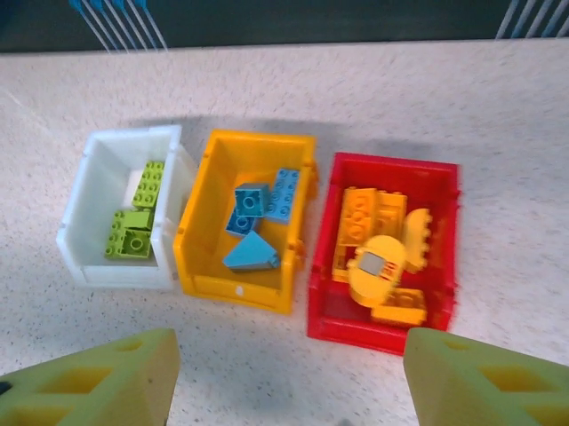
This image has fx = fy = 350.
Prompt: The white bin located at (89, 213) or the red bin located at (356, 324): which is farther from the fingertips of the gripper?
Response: white bin

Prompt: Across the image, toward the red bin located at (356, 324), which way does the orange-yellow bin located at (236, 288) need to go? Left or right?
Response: right

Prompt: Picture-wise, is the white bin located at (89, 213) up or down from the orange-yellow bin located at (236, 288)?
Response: up

